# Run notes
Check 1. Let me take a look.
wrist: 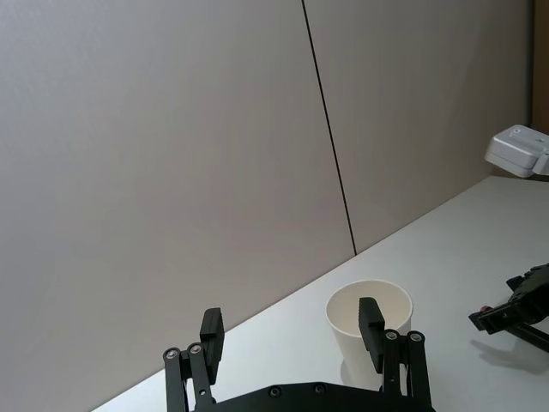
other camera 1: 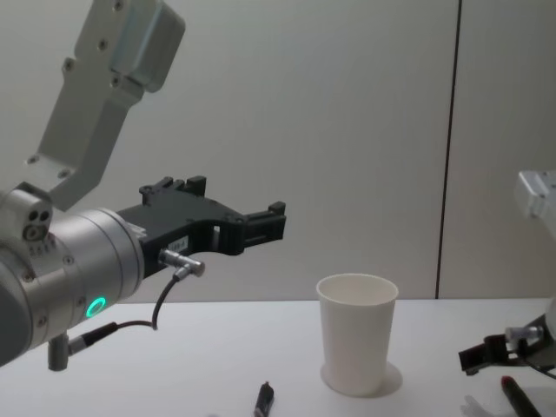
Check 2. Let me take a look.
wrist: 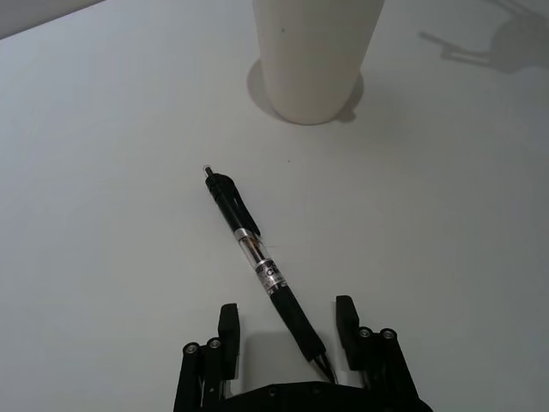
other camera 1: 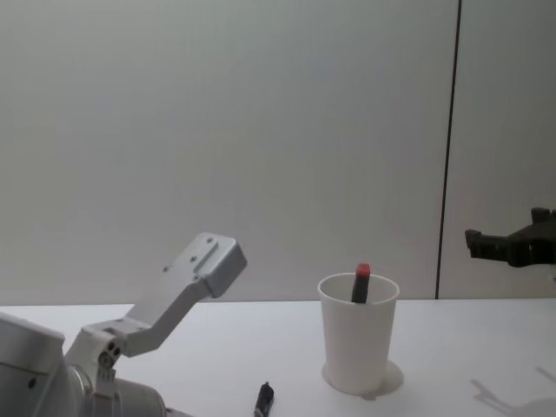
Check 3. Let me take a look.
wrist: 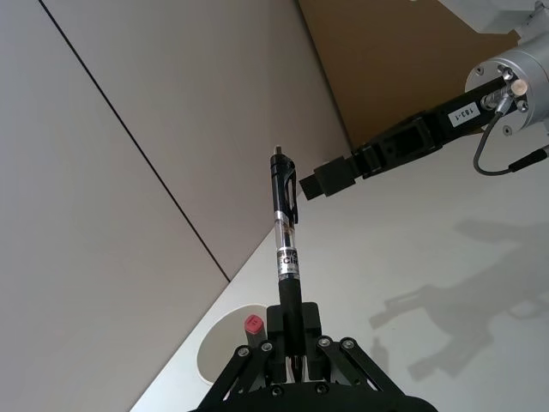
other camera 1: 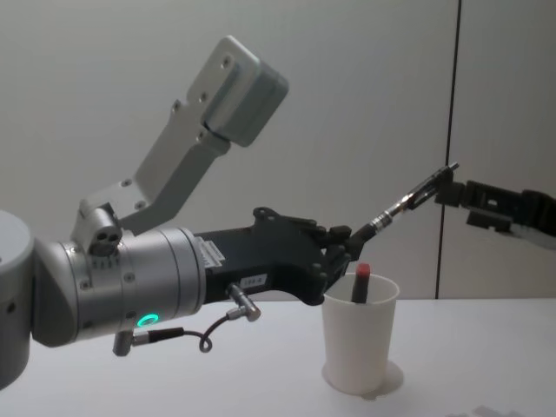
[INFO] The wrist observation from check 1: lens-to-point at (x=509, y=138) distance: 32 cm
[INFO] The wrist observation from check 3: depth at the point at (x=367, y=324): 40 cm
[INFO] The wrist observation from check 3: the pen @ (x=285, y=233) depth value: 18 cm
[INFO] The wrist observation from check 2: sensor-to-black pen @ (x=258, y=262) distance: 19 cm
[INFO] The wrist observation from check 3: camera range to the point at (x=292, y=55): 77 cm
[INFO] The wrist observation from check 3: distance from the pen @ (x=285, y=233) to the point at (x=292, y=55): 69 cm
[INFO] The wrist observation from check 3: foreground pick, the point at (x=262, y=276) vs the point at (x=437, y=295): the point at (x=437, y=295)
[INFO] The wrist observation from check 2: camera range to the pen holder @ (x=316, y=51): 19 cm
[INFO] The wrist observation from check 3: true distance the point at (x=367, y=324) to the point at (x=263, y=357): 29 cm
